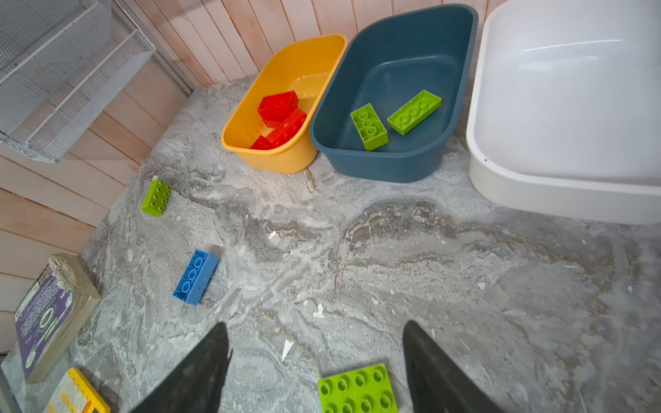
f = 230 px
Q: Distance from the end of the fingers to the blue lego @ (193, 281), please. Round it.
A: about 29 centimeters
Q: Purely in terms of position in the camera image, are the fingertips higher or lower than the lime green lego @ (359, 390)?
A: higher
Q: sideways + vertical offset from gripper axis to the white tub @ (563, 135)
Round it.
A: right: 26 centimeters and up: 4 centimeters
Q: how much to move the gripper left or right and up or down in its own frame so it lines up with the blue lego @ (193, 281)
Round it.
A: left: 17 centimeters and down: 15 centimeters
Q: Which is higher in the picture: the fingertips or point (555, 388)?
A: the fingertips
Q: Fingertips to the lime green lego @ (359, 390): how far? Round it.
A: about 15 centimeters
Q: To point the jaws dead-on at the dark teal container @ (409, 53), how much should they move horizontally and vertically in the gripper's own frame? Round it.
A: right: 15 centimeters and up: 12 centimeters
